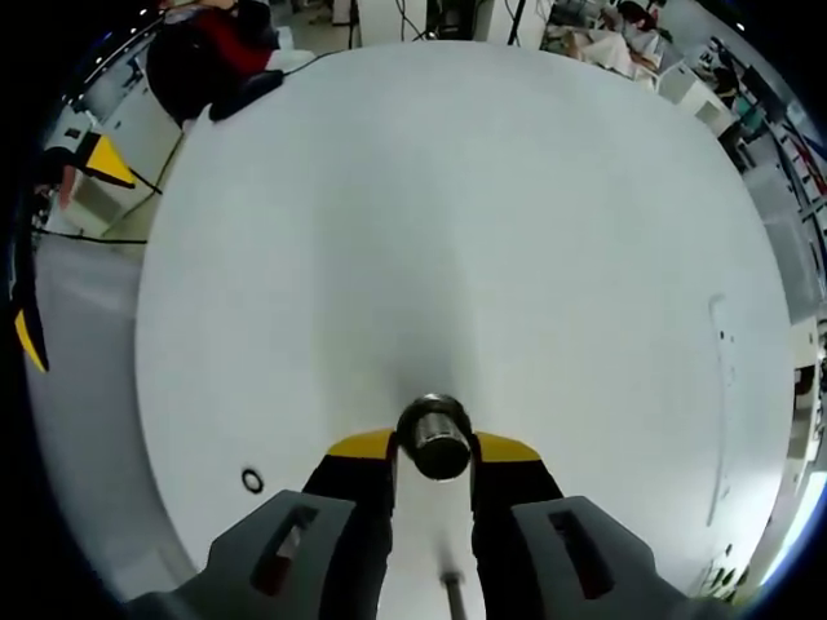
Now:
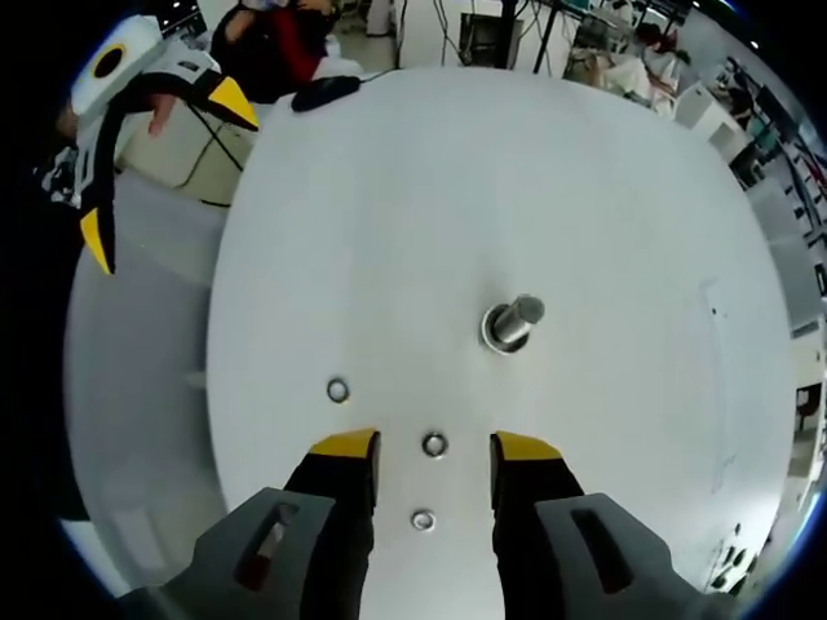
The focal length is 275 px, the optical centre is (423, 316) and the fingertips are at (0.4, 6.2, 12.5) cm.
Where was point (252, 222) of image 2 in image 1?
[176, 246]
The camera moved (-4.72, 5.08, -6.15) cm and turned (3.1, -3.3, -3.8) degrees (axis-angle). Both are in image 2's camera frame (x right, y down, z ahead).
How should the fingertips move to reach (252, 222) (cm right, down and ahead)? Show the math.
Match in image 1: (176, 246)
Lens distortion: too large to triangulate
Estimated depth ≈ 23.8 cm
Right of the camera ≈ -18.0 cm
Down from the camera ≈ -9.9 cm
Offset = (right, down, depth) - fingertips = (-18.0, -9.9, 23.8) - (0.4, 6.2, 12.5) = (-18.4, -16.1, 11.3) cm
Would closing now pinch that exact spot? no
